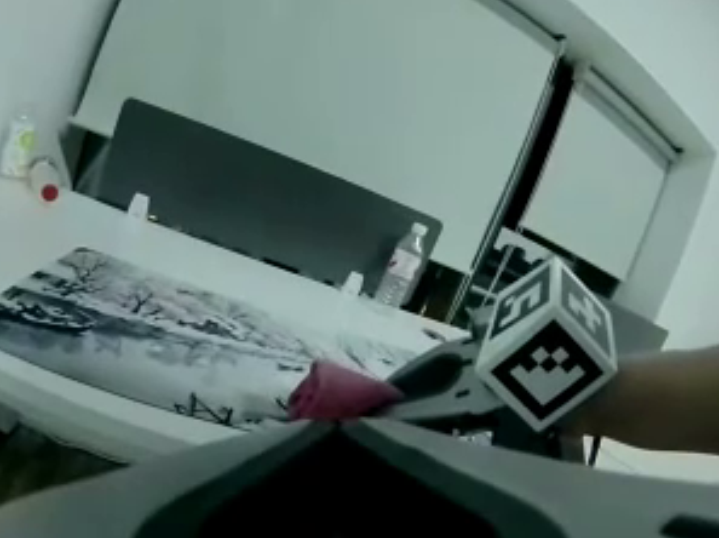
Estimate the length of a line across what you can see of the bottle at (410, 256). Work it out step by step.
Physical span ≈ 19.8 cm
Endpoints: (387, 303), (425, 227)
Span in the image = √((425 − 387)² + (303 − 227)²) = 85 px
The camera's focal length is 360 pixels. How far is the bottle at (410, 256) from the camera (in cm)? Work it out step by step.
Depth = focal length × physical span ÷ span in the image = 360 × 19.8 ÷ 85 = 83.9 cm
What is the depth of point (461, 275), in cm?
120.8
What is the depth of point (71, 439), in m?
0.27
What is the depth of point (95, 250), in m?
0.55
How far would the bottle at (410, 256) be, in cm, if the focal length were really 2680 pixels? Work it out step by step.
Depth = focal length × physical span ÷ span in the image = 2680 × 19.8 ÷ 85 = 624.3 cm
